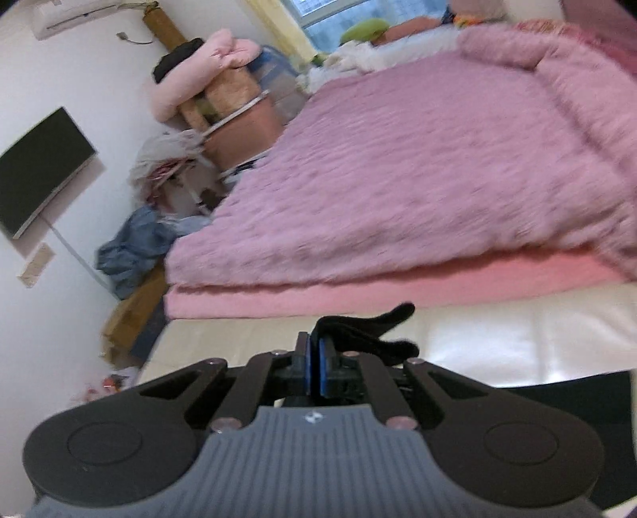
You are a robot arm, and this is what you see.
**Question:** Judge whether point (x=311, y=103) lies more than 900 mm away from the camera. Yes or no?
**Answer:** yes

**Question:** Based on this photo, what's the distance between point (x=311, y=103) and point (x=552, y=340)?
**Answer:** 191.7 cm

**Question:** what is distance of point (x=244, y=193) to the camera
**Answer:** 111.6 cm

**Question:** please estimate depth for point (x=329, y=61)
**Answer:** 188.4 cm

